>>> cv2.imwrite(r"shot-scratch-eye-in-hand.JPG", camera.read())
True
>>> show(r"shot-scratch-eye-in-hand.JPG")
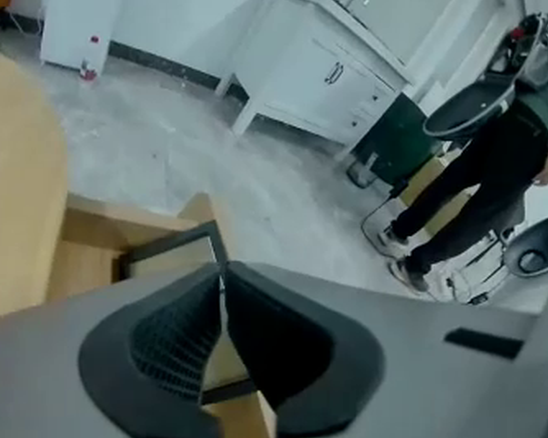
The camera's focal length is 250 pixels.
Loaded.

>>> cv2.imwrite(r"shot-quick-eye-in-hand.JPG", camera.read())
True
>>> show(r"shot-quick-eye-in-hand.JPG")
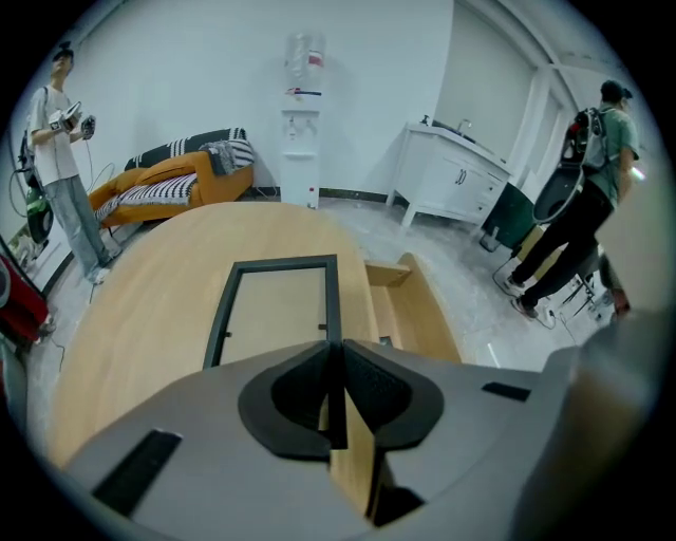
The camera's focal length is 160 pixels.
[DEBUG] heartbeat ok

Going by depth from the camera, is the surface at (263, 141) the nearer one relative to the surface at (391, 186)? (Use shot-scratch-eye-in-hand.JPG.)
yes
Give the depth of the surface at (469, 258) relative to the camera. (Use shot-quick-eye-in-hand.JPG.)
Depth: 109.3 centimetres.
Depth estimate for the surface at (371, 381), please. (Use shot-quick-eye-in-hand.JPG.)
About 7.3 centimetres from the camera.
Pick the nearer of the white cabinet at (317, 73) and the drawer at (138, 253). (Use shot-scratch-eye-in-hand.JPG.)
The drawer.
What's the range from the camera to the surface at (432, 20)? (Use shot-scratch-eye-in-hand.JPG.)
The camera is 174.1 centimetres from the surface at (432, 20).
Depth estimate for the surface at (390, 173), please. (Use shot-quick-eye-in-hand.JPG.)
The depth is 134.2 centimetres.
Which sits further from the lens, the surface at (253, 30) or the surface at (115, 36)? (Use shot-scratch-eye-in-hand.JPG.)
That's the surface at (253, 30).
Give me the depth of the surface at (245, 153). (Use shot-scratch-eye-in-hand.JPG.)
Roughly 115.3 centimetres from the viewpoint.
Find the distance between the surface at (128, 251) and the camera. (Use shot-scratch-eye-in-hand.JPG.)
It's roughly 24.6 centimetres from the lens.
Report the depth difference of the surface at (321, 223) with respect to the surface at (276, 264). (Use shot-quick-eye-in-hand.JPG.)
The surface at (321, 223) is 16.6 centimetres farther back.
